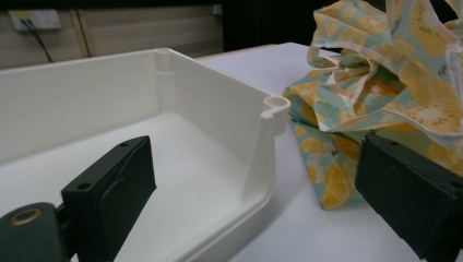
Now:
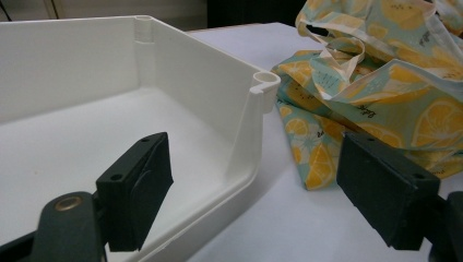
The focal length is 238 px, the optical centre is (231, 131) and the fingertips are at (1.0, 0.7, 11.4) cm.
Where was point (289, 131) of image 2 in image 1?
[304, 150]
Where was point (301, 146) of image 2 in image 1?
[316, 166]
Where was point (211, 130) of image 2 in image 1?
[227, 153]
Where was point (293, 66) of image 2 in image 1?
[304, 88]
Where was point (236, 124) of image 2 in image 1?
[251, 146]
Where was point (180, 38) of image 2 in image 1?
[197, 68]
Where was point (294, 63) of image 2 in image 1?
[305, 85]
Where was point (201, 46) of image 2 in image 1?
[216, 74]
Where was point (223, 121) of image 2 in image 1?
[238, 144]
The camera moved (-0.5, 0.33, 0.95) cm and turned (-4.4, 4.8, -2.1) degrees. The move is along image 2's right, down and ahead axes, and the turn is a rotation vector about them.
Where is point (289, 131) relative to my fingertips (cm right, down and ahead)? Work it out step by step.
In image 1: (304, 150)
Lens distortion: small
Without the rotation = (304, 150) rotated by (4.4, -4.8, 2.1) degrees = (282, 134)
Shift in x = 282 - 289 = -7 px, too small to triangulate
Estimated depth ≈ 23.1 cm
Right of the camera = (x - centre x) × depth / focal length = (289 - 231) × 23.1 / 238 = 5.6 cm
Down from the camera = (y - centre y) × depth / focal length = (131 - 131) × 23.1 / 238 = 0.0 cm
From the fingertips = (right, down, depth) - fingertips = (5.6, 0.0, 23.1) - (1.0, 0.7, 11.4) = (4.6, -0.7, 11.7) cm
Is that point where the fingertips would close? no
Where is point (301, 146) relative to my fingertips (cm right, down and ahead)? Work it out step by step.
In image 1: (316, 166)
Lens distortion: small
Without the rotation = (316, 166) rotated by (4.4, -4.8, 2.1) degrees = (293, 149)
Shift in x = 293 - 301 = -8 px, too small to triangulate
Estimated depth ≈ 21.4 cm
Right of the camera = (x - centre x) × depth / focal length = (301 - 231) × 21.4 / 238 = 6.3 cm
Down from the camera = (y - centre y) × depth / focal length = (146 - 131) × 21.4 / 238 = 1.3 cm
From the fingertips = (right, down, depth) - fingertips = (6.3, 1.3, 21.4) - (1.0, 0.7, 11.4) = (5.3, 0.6, 10.0) cm
Is that point where the fingertips would close? no
